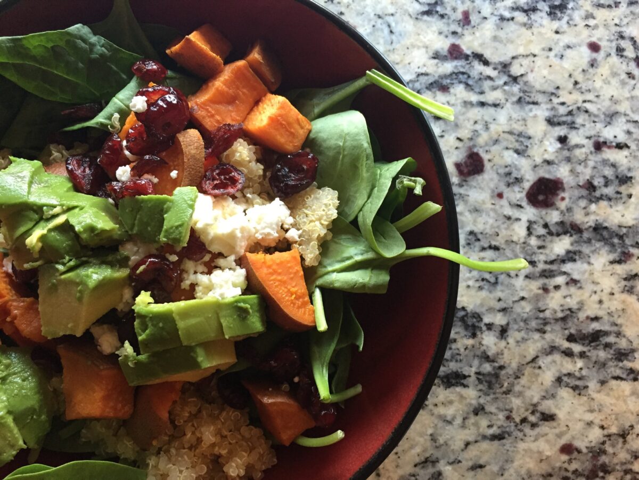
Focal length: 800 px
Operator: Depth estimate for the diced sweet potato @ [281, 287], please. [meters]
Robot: I'd say 0.237 m.
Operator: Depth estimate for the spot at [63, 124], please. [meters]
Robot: I'd say 0.259 m.
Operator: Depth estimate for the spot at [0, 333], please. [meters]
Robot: I'd say 0.244 m.
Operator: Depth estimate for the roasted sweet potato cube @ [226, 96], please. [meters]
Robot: I'd say 0.251 m.
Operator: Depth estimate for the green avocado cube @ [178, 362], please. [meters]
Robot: I'd say 0.227 m.
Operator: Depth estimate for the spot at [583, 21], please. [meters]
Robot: I'd say 0.300 m.
